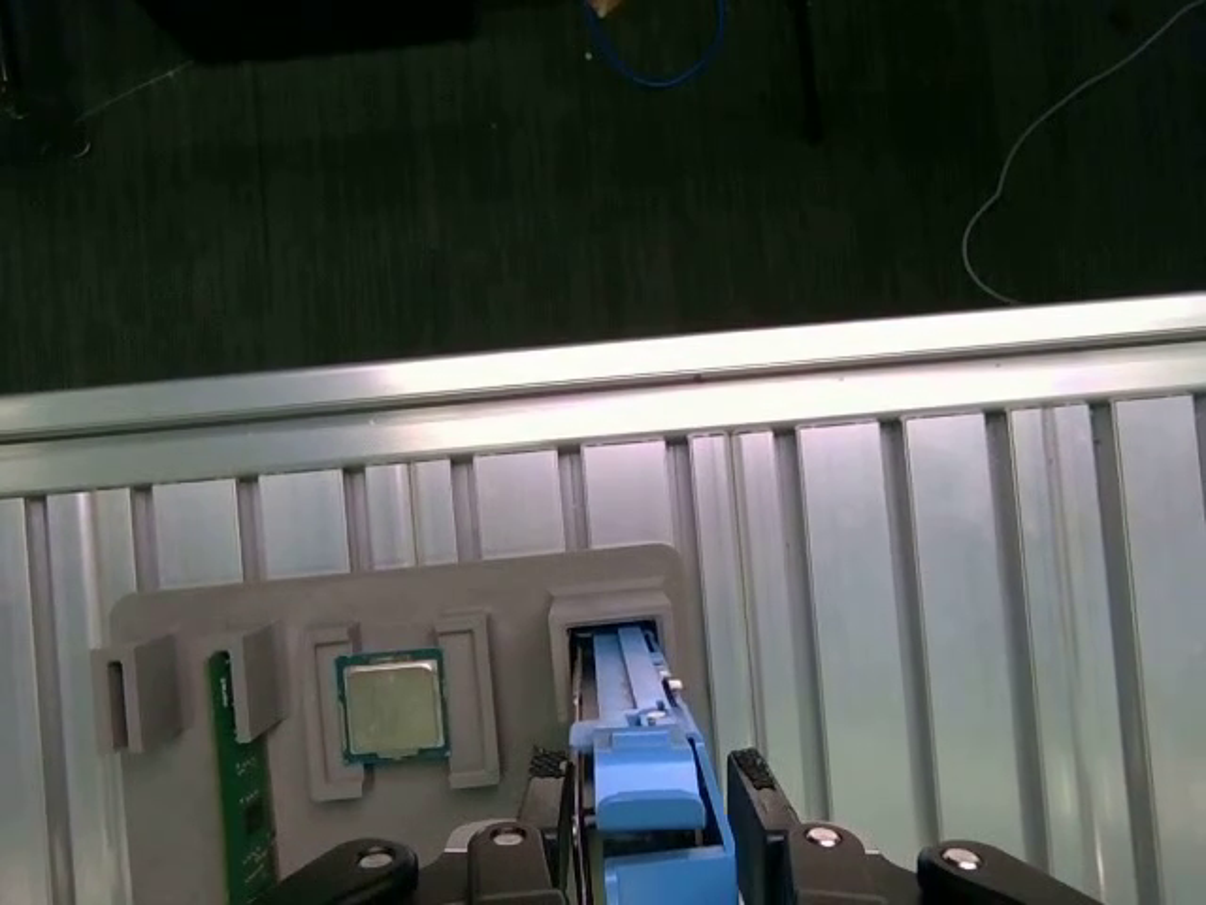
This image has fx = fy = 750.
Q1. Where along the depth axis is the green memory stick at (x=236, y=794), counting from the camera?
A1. 0.242 m.

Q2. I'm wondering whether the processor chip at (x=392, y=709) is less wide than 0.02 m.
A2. No.

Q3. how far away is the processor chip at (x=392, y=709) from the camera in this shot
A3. 0.250 m.

